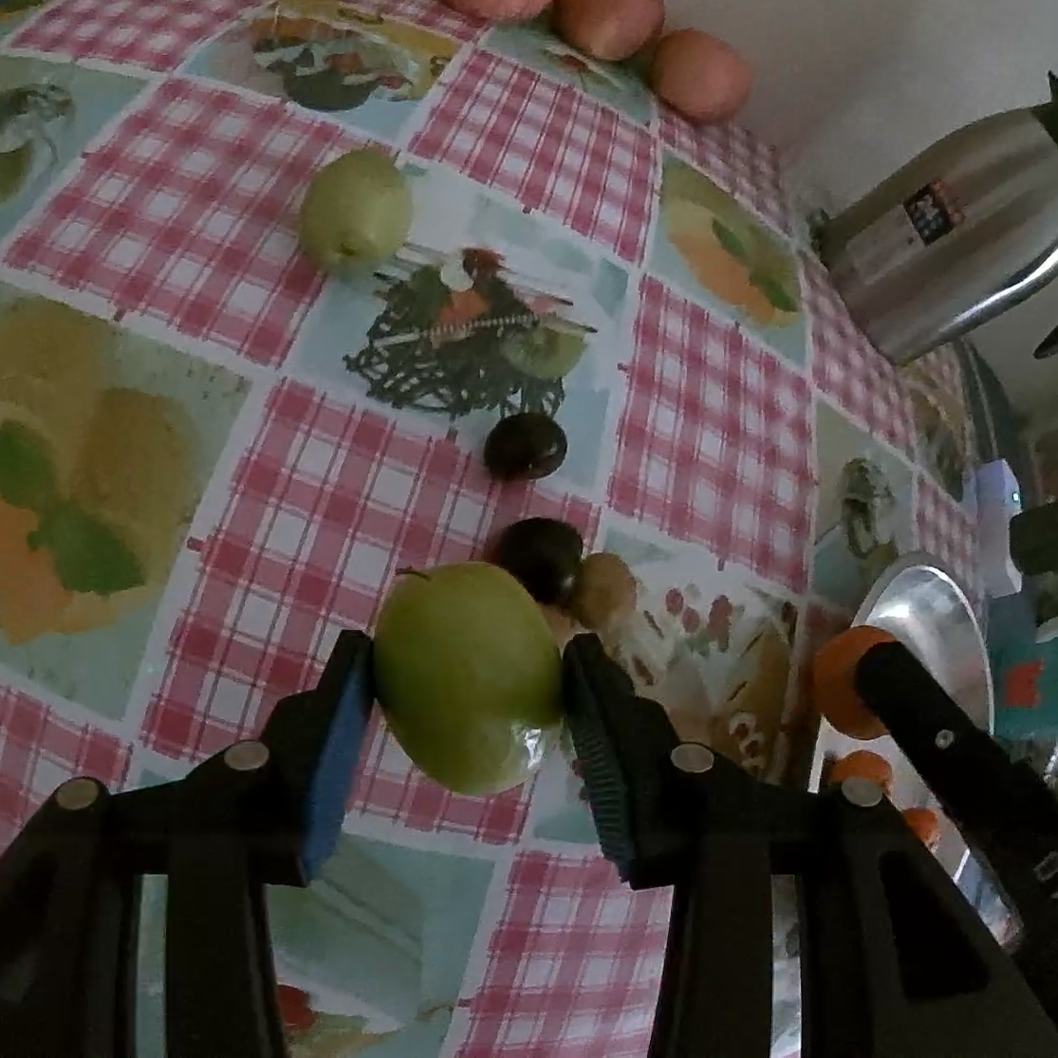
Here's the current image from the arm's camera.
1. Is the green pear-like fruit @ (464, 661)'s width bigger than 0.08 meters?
No.
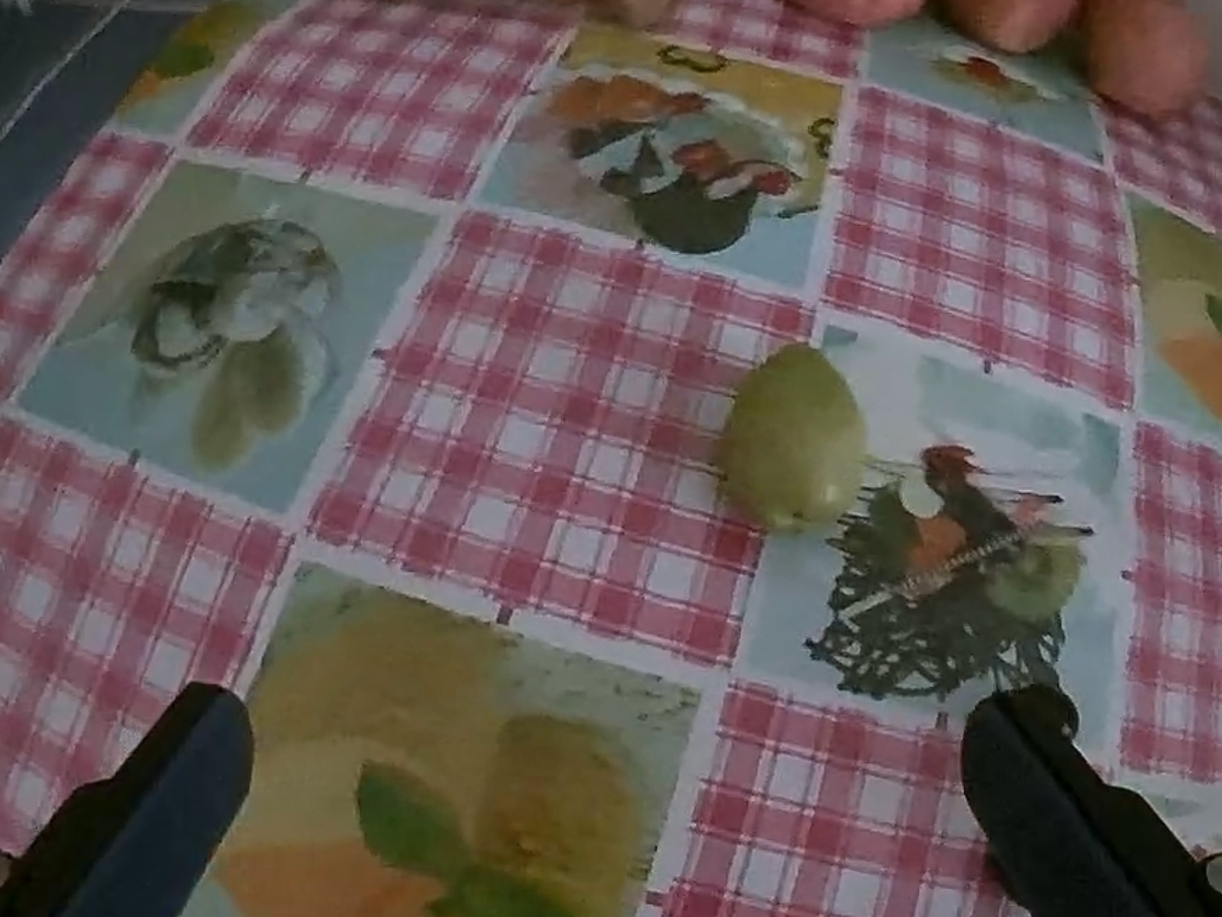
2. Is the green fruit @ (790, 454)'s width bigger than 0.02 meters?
Yes.
